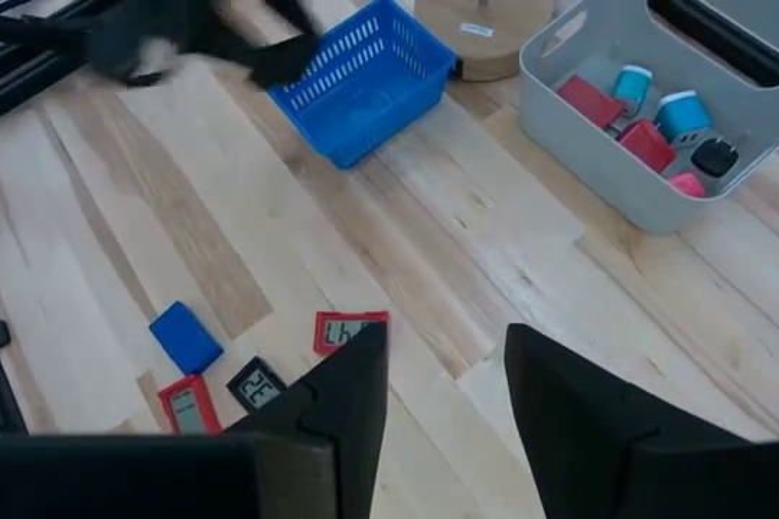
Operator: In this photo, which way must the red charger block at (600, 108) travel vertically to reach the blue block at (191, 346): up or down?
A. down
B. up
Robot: A.
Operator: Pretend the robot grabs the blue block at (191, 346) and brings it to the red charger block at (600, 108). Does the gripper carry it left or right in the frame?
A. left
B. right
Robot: B.
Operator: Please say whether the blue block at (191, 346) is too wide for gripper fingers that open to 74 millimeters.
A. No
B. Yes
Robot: A.
